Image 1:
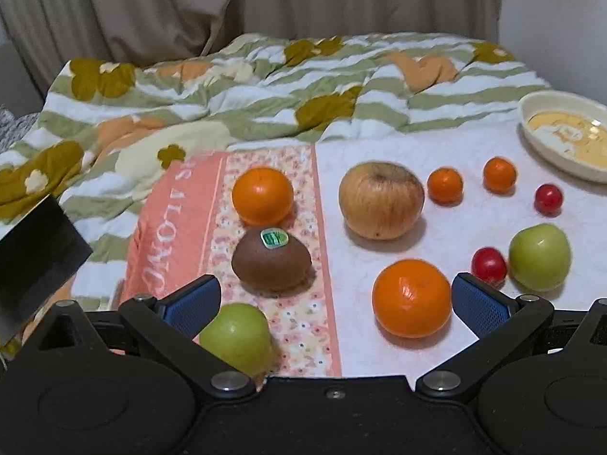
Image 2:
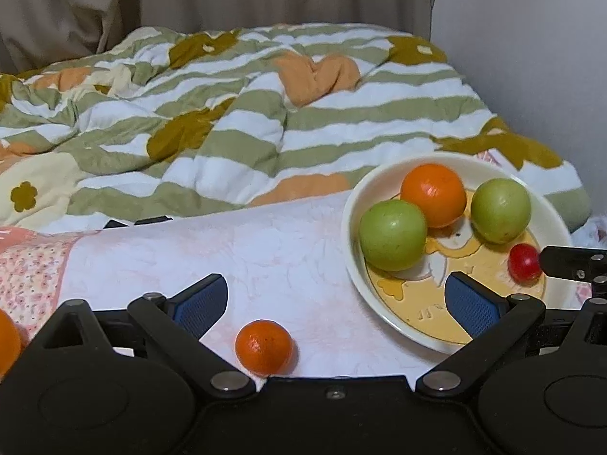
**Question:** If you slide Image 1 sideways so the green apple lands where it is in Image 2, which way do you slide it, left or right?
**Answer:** left

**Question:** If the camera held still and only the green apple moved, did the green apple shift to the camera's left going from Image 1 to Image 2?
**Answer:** yes

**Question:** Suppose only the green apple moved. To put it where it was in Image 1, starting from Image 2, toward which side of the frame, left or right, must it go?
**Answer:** right

